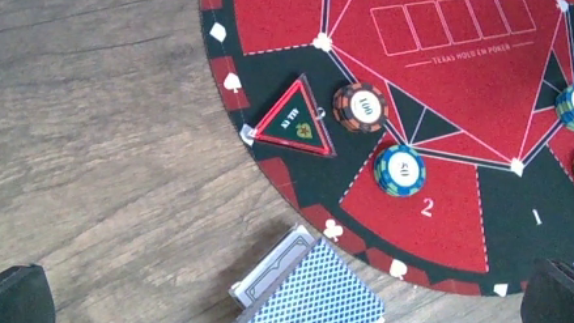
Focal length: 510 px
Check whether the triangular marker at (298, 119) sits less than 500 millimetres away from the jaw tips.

yes

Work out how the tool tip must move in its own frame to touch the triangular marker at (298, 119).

10 millimetres right, then 102 millimetres down, then 282 millimetres forward

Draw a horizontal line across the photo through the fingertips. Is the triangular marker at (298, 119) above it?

yes

